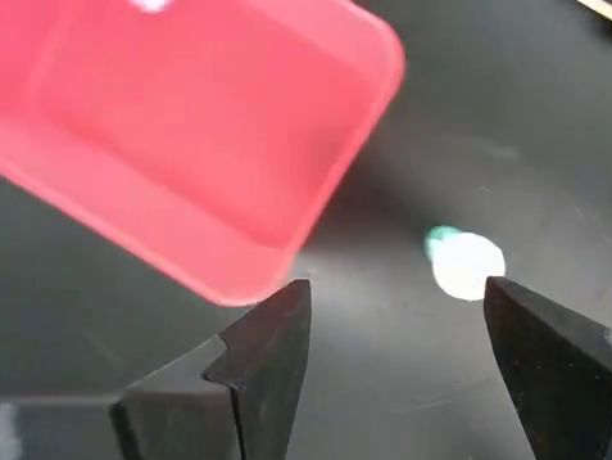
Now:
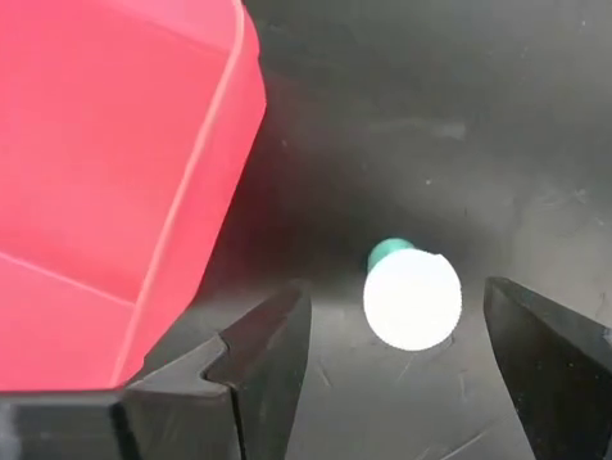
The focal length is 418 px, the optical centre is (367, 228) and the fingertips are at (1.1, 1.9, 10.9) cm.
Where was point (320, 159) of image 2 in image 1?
[401, 159]
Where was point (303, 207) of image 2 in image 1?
[383, 192]
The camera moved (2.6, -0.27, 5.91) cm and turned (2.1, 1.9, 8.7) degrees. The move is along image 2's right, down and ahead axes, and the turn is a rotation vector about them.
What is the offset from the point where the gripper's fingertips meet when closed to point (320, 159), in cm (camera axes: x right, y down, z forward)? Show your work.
Same point in image 1: (401, 159)
Lens distortion: small
Without the rotation = (401, 159) rotated by (-2.1, -1.9, -8.7) degrees = (377, 171)
Disparity in x = 377 - 320 = 57 px
Pixels from centre = 377 - 367 = 10 px
Depth = (focal length · move right - pixels from centre · move ahead) / disparity = (418 · 2.6 - 10 · 5.91) / 57 = (1086.8 - 59.1) / 57 = 1027.7 / 57 = 18.0 cm
Right of the camera = (x - centre x) · depth / focal length = (320 - 367) · 18.0 / 418 = -2.0 cm
Down from the camera = (y - centre y) · depth / focal length = (159 - 228) · 18.0 / 418 = -3.0 cm
From the fingertips = (right, down, depth) - fingertips = (-2.0, -3.0, 18.0) - (1.1, 1.9, 10.9) = (-3.1, -4.9, 7.1) cm
If I closed now, would that point be between the fingertips? no
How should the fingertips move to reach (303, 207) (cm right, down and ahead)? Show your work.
Same point in image 1: (383, 192)
Lens distortion: small
Without the rotation = (383, 192) rotated by (-2.1, -1.9, -8.7) degrees = (365, 206)
Disparity in x = 365 - 303 = 62 px
Pixels from centre = 365 - 367 = -2 px
Depth = (focal length · move right - pixels from centre · move ahead) / disparity = (418 · 2.6 - (-2) · 5.91) / 62 = (1086.8 - (-11.82)) / 62 = 1098.62 / 62 = 17.7 cm
Right of the camera = (x - centre x) · depth / focal length = (303 - 367) · 17.7 / 418 = -2.7 cm
Down from the camera = (y - centre y) · depth / focal length = (207 - 228) · 17.7 / 418 = -0.9 cm
From the fingertips = (right, down, depth) - fingertips = (-2.7, -0.9, 17.7) - (1.1, 1.9, 10.9) = (-3.8, -2.8, 6.8) cm
If I closed now, would that point be between the fingertips? no
